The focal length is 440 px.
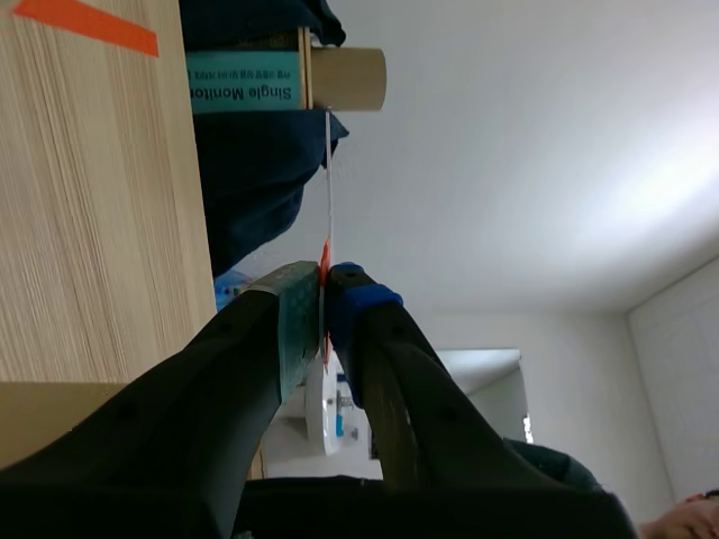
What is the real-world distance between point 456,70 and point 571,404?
206.9cm

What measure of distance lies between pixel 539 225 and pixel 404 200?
565 millimetres

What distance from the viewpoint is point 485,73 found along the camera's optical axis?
1.08 metres

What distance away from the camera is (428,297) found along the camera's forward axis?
2.40 m

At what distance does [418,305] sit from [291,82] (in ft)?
6.85

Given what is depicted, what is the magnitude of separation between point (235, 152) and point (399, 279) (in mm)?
1718

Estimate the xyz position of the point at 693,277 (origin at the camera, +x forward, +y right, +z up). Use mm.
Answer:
(2053, 1550, -51)

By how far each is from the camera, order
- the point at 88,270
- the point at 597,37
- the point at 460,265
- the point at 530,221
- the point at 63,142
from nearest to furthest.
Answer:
1. the point at 63,142
2. the point at 88,270
3. the point at 597,37
4. the point at 530,221
5. the point at 460,265

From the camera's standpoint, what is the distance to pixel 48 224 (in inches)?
9.57

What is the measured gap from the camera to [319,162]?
0.58 m

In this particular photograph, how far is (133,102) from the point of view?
33.4cm

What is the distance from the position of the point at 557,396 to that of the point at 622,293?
2.203 feet

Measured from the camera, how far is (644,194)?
1517mm

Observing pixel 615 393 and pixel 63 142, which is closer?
pixel 63 142

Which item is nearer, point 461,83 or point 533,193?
point 461,83

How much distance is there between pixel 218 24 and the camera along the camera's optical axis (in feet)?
1.54

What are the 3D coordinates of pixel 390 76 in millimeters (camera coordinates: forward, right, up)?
(1097, 60, 477)

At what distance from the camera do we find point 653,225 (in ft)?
5.55

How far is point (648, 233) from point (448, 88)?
3.793 feet

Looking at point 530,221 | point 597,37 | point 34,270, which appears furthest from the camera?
point 530,221

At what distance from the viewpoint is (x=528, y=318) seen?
2620 mm

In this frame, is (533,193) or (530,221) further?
(530,221)

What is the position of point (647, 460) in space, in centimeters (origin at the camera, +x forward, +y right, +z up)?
(230.5, 149.7, -103.2)
